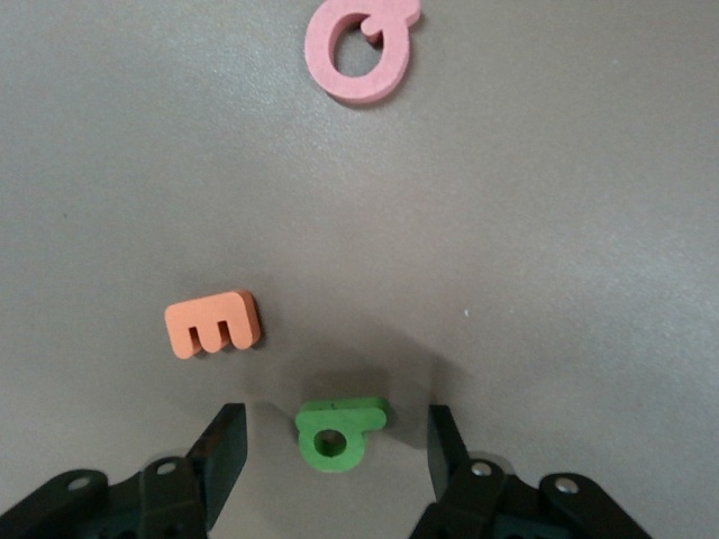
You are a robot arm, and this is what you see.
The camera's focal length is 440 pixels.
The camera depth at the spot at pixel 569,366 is 147 mm.
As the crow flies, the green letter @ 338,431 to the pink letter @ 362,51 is 129 mm.
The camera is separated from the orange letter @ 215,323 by 154 mm.
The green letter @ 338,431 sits 153 mm from the camera.
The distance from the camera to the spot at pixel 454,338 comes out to 151 mm.
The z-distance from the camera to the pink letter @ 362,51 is 141 mm.
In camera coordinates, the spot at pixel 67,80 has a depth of 157 mm.
